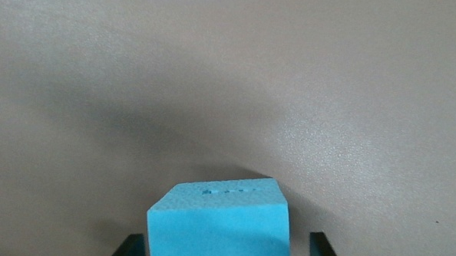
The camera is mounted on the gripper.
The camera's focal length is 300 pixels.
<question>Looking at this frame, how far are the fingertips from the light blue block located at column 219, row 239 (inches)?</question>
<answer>1.8</answer>
